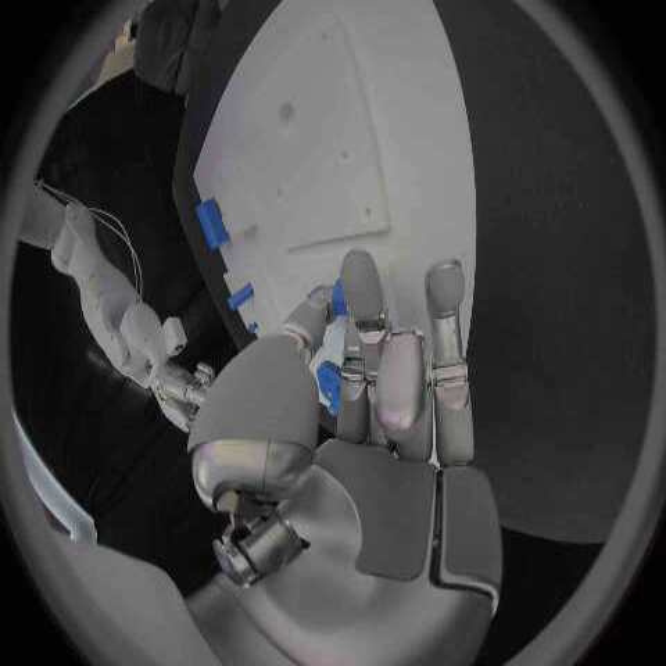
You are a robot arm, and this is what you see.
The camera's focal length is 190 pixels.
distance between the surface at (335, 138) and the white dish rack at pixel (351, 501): not visible
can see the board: yes
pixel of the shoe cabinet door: no shoe cabinet door visible
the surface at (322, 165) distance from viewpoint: 11.5cm
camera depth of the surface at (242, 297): 24.9cm
